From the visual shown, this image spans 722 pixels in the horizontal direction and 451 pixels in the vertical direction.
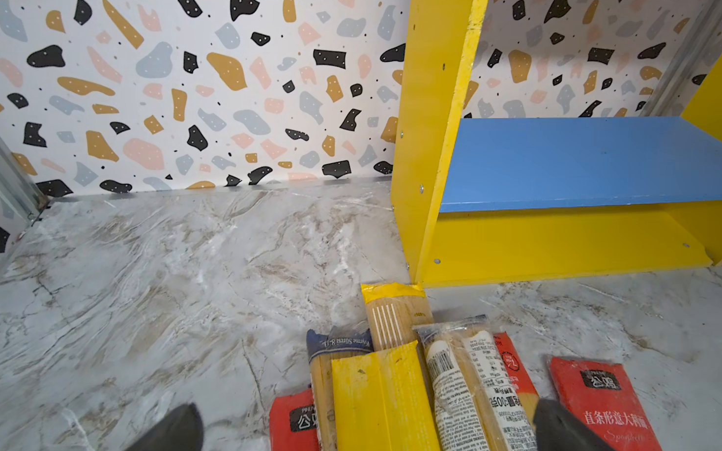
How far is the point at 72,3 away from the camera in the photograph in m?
0.449

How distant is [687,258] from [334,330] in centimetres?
57.1

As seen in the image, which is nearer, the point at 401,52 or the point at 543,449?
the point at 543,449

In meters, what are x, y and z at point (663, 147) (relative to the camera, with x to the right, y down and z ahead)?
(0.452, -0.108, 0.484)

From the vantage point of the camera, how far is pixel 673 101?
0.661 m

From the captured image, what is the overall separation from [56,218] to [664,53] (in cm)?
111.8

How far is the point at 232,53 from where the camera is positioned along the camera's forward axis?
517 millimetres

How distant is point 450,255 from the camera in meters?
0.501

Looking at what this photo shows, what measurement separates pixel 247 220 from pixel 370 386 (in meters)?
0.359

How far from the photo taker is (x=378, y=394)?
0.290 metres

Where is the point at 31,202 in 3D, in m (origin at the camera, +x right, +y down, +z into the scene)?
(-0.556, -0.035, 0.576)

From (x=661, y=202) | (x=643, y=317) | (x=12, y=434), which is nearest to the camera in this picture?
(x=12, y=434)

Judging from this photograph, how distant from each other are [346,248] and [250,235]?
0.510ft

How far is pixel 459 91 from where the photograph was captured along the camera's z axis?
0.293m

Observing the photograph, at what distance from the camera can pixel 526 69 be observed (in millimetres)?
607

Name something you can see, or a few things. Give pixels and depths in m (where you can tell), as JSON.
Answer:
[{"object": "yellow-topped spaghetti pack", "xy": [380, 426], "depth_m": 0.271}, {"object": "clear printed pack", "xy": [471, 411]}]

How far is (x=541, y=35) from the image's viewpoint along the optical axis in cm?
57.3

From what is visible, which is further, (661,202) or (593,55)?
(593,55)
